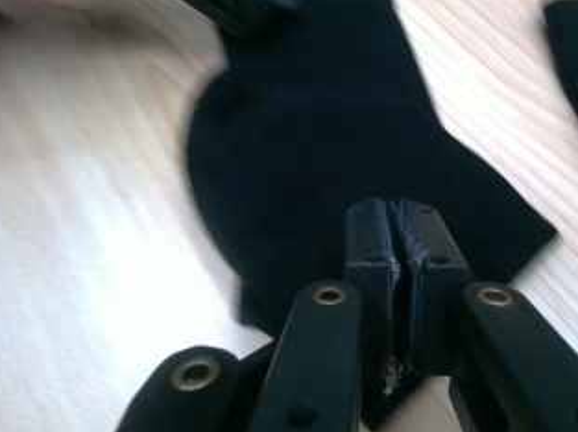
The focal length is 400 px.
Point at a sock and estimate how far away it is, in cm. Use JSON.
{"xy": [318, 137], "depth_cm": 13.2}
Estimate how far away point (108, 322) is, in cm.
12.1
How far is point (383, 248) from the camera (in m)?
0.079
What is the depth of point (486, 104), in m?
0.155
